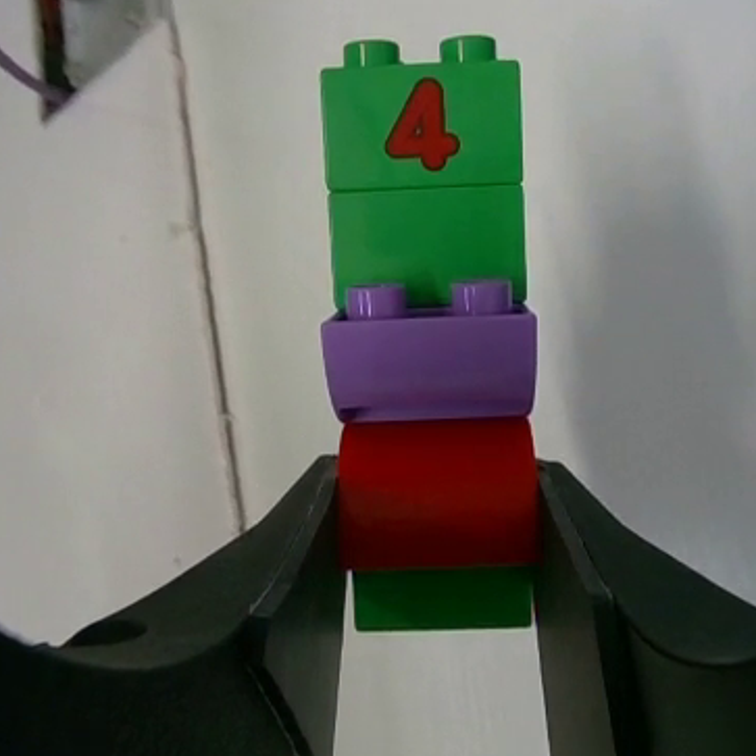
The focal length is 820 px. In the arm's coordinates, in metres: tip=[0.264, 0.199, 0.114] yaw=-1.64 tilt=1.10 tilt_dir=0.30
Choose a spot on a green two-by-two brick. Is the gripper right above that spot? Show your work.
Green two-by-two brick: at (413, 223)
Spot straight below the gripper: (688, 474)
Gap right in the picture ≈ 0.011 m, after correcting for the viewing angle (in raw pixels, the point is left of the landing spot)
Gap up in the picture ≈ 0.041 m
Picture right, in the arm's axes = (cos(yaw), sin(yaw)) = (cos(-1.64), sin(-1.64)) = (-0.069, -0.998)
Picture up, in the arm's axes = (-sin(yaw), cos(yaw)) = (0.998, -0.069)
Move = gap right * picture right + gap up * picture up = 0.011 * (-0.069, -0.998) + 0.041 * (0.998, -0.069) = (0.040, -0.014) m
Goal = tip + move = (0.264, 0.199) + (0.040, -0.014) = (0.304, 0.185) m
Length of the move = sqrt(0.040^2 + (-0.014)^2) = 0.042 m
Lined up (within 0.02 m)? 0.042 >= 0.02, so no
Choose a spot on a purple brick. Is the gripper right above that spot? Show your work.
Purple brick: at (436, 363)
Spot straight below the gripper: (688, 474)
Gap right in the picture ≈ 0.017 m, after correcting for the viewing angle (in raw pixels, the point is left of the landing spot)
Gap up in the picture ≈ 0.018 m
Picture right, in the arm's axes = (cos(yaw), sin(yaw)) = (cos(-1.64), sin(-1.64)) = (-0.069, -0.998)
Picture up, in the arm's axes = (-sin(yaw), cos(yaw)) = (0.998, -0.069)
Move = gap right * picture right + gap up * picture up = 0.017 * (-0.069, -0.998) + 0.018 * (0.998, -0.069) = (0.017, -0.018) m
Goal = tip + move = (0.264, 0.199) + (0.017, -0.018) = (0.281, 0.181) m
Length of the move = sqrt(0.017^2 + (-0.018)^2) = 0.025 m
Lined up (within 0.02 m)? 0.025 >= 0.02, so no
